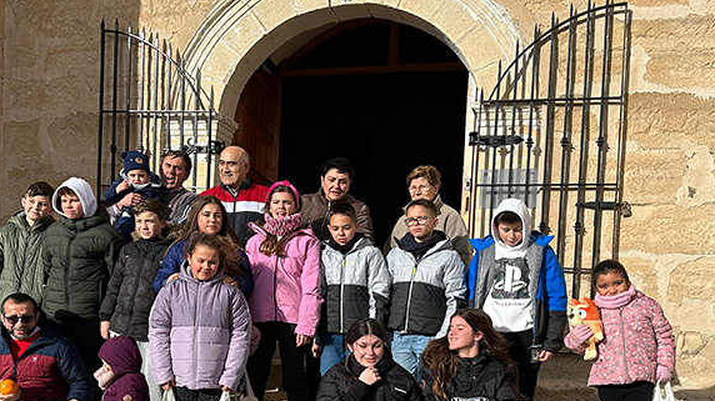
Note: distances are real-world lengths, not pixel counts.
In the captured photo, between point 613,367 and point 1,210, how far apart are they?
437cm

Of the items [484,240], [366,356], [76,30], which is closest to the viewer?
[366,356]

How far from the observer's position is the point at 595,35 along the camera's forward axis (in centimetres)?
503

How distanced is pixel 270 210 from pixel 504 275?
3.84 ft

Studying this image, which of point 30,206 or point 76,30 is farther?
point 76,30

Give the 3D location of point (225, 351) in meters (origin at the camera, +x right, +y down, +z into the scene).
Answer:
(-0.59, 0.67, 3.52)

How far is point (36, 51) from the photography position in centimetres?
575

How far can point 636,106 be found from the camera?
496 cm

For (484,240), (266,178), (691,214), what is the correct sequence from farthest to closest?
(266,178)
(691,214)
(484,240)

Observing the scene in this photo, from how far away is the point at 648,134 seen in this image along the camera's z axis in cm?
492

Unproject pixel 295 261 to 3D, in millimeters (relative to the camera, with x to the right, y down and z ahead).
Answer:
(-302, 298, 3880)

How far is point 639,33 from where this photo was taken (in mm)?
4985

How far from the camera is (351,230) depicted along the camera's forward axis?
12.7ft

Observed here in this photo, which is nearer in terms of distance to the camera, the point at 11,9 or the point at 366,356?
the point at 366,356

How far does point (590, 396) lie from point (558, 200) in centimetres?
124

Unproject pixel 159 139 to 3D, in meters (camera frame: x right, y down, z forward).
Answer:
(-1.37, -0.42, 5.49)

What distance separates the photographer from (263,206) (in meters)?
4.19

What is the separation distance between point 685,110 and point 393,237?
6.56 ft

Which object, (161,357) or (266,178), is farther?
(266,178)

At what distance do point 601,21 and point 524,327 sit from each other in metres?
2.25

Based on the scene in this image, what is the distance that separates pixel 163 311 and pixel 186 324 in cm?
13

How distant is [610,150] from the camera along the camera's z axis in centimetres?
495

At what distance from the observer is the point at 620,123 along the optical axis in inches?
194
